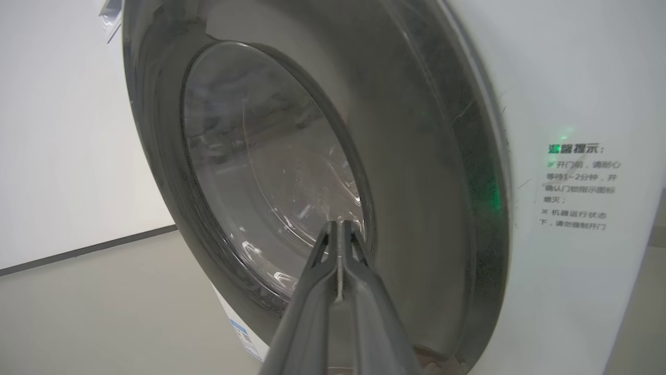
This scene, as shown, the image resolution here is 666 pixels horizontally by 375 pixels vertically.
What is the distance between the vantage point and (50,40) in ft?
2.81
